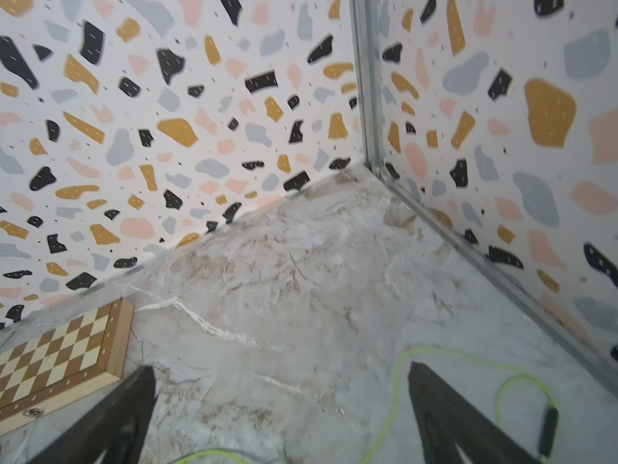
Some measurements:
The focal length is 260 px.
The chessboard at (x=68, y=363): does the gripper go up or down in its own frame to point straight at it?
Go down.
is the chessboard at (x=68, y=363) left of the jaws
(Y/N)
Y.
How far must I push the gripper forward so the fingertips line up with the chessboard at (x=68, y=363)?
It's 19.3 centimeters.
